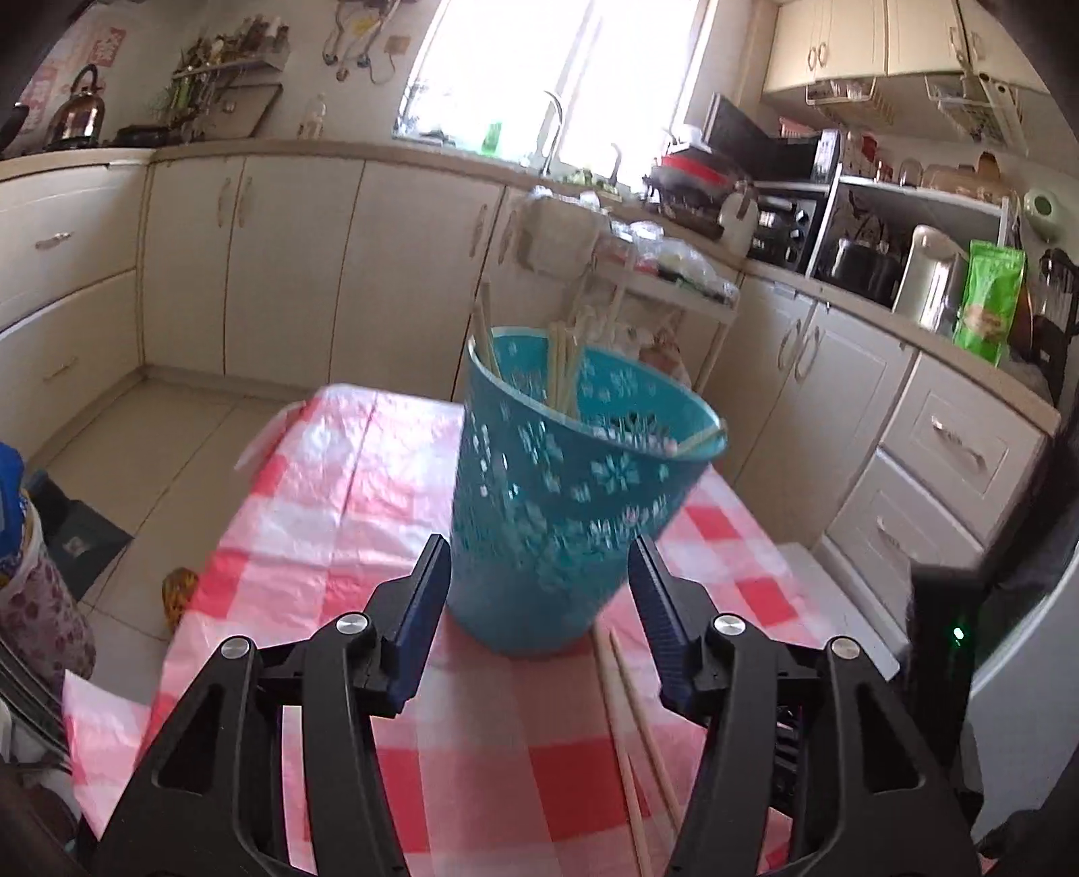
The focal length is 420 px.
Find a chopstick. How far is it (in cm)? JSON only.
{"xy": [601, 643], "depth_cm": 24.2}
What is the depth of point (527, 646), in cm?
21.9
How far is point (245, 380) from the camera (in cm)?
103.4
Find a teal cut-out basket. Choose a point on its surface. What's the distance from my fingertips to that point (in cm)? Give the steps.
Where the fingertips would meet: pixel (536, 547), depth ≈ 13.1 cm
Teal cut-out basket: pixel (552, 494), depth ≈ 15.7 cm
Forward = object depth - fingertip depth = 15.7 - 13.1 = 2.6 cm
Right of the fingertips ≈ 0.6 cm
Down from the fingertips ≈ -1.3 cm
Straight-line distance = √(forward² + right² + down²) = √(2.6² + 0.6² + (-1.3)²) = 3.0 cm
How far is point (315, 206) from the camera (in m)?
0.838
